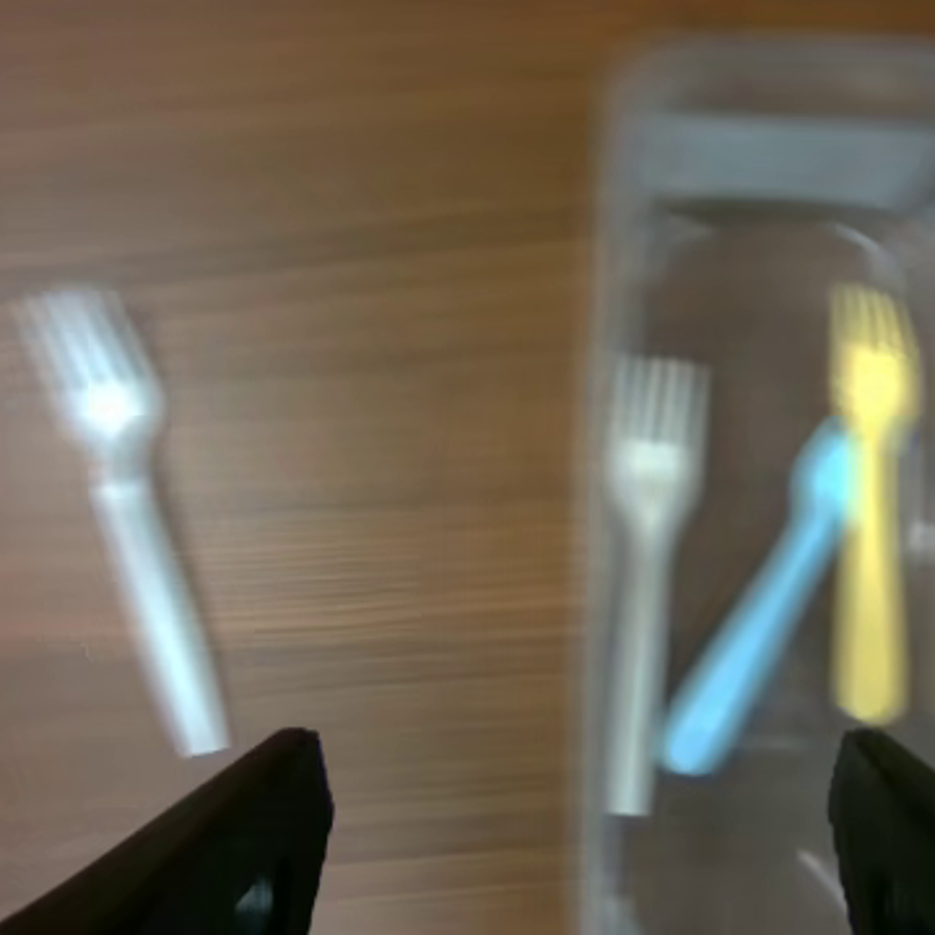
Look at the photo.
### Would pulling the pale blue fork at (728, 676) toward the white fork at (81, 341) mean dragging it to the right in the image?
no

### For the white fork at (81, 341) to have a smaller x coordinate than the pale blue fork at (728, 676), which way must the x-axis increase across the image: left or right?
right

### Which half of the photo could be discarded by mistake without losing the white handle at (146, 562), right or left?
right

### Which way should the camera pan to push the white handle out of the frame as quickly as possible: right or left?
right

